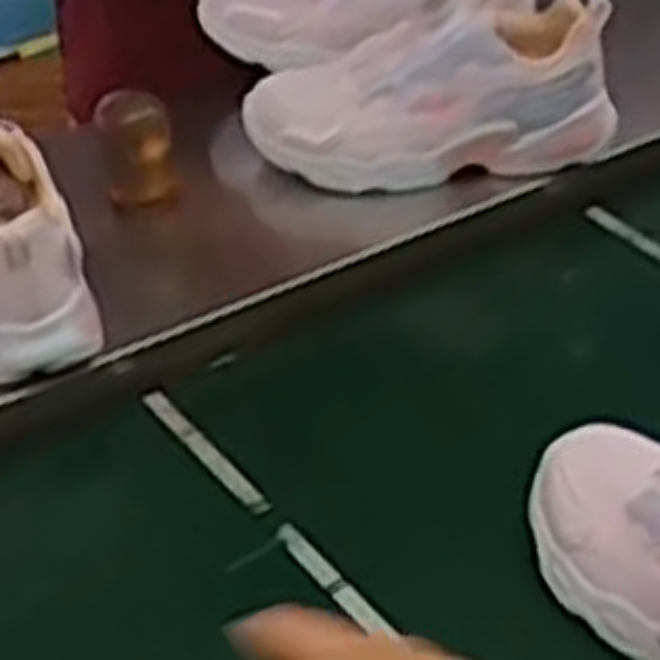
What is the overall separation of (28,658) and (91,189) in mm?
317

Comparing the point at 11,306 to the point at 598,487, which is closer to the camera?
the point at 598,487

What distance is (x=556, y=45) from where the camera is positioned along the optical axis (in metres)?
0.943

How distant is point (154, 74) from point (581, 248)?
1.228 ft

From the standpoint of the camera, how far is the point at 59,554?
771 millimetres

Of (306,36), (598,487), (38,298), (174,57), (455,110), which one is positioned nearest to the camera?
(598,487)

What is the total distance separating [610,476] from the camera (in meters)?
0.694

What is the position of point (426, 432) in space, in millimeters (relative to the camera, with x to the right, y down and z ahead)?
(68, 72, 1079)

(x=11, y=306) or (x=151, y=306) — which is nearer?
(x=11, y=306)

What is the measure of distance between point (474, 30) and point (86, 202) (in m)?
0.250

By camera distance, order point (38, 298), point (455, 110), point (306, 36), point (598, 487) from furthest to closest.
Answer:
point (306, 36), point (455, 110), point (38, 298), point (598, 487)

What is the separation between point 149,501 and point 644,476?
0.828 feet

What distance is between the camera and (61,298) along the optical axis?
78.5cm

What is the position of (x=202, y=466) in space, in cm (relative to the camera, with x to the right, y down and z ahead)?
(-6.6, 7.0, 78.9)

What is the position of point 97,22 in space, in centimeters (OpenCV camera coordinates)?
(-17.2, -22.7, 116.3)

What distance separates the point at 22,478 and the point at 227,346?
0.136 m

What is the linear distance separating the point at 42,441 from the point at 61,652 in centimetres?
13.3

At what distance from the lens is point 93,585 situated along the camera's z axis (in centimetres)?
75.4

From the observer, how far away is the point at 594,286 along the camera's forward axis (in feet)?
3.154

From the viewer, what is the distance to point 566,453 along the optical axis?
0.716 metres

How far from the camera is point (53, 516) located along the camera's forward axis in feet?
2.585

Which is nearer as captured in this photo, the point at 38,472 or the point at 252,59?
the point at 38,472

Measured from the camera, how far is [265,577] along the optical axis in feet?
2.405
